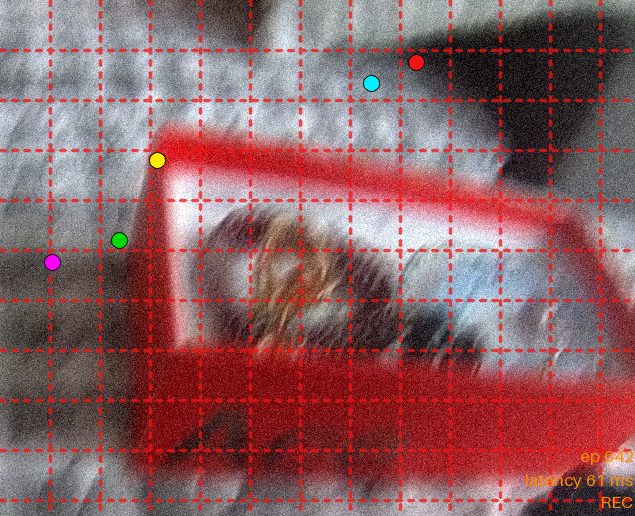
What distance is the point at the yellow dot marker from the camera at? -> It's about 20.9 centimeters away.
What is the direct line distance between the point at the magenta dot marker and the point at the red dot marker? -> Close to 40.8 centimeters.
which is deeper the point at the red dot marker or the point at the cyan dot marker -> The point at the red dot marker is more distant.
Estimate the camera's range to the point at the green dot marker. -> Depth: 25.3 centimeters.
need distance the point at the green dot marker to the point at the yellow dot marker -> Just about 5.6 centimeters.
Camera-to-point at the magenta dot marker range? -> The point at the magenta dot marker sits about 23.3 centimeters away.
